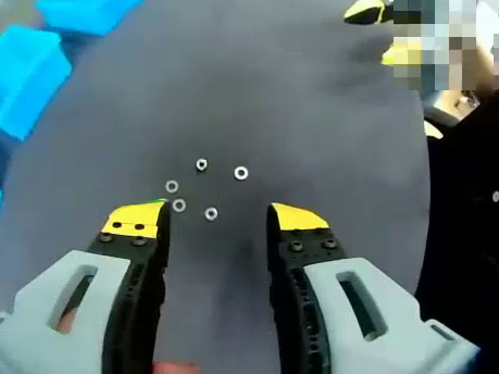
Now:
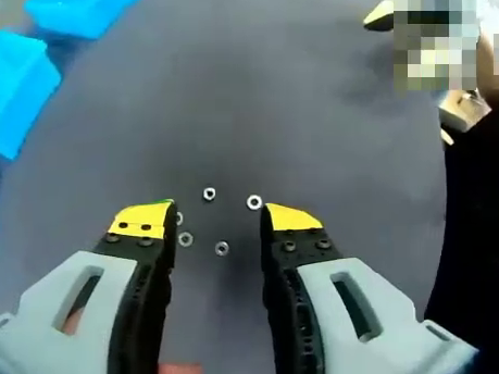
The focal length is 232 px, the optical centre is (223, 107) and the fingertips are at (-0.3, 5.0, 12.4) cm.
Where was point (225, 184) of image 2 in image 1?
[222, 173]
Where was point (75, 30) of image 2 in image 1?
[84, 28]
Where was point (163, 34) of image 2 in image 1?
[165, 32]
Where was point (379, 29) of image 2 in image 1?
[361, 23]
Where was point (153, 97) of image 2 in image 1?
[155, 89]
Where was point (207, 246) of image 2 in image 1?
[205, 233]
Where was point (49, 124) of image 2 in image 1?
[59, 112]
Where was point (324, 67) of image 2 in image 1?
[314, 65]
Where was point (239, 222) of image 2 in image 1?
[235, 210]
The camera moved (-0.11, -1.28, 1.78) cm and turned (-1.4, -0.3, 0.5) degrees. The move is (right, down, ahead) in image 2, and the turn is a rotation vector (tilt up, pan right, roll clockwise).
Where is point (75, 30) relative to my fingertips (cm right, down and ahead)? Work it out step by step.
Same point in image 1: (84, 28)
Lens distortion: too large to triangulate
Depth by eye ≈ 23.0 cm
Right of the camera ≈ -18.1 cm
Down from the camera ≈ -9.3 cm
Offset = (right, down, depth) − fingertips = (-18.1, -9.3, 23.0) − (-0.3, 5.0, 12.4) = (-17.8, -14.3, 10.6) cm
Would the fingertips close on that exact spot? no
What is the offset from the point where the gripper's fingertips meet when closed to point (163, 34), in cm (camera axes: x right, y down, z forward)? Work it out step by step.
Same point in image 1: (165, 32)
Lens distortion: small
Corrected for the turn = (165, 32) rotated by (1.4, 0.3, -0.5) degrees = (165, 26)
Shift in y = 26 − 34 = -8 px, too small to triangulate
Depth by eye ≈ 23.6 cm
Right of the camera ≈ -6.5 cm
Down from the camera ≈ -7.9 cm
Offset = (right, down, depth) − fingertips = (-6.5, -7.9, 23.6) − (-0.3, 5.0, 12.4) = (-6.2, -12.9, 11.2) cm
Would the fingertips close on that exact spot? no
